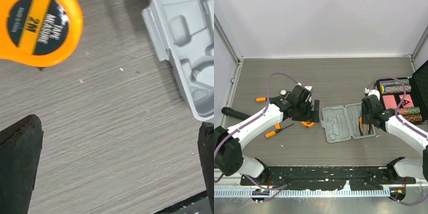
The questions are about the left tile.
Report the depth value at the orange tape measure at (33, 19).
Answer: About 7.8 inches
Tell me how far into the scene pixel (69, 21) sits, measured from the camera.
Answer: About 8.0 inches
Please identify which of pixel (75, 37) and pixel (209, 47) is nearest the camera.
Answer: Pixel (75, 37)
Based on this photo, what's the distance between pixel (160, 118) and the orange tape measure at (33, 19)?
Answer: About 5.8 inches
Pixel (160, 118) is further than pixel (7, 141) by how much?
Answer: About 6.7 inches
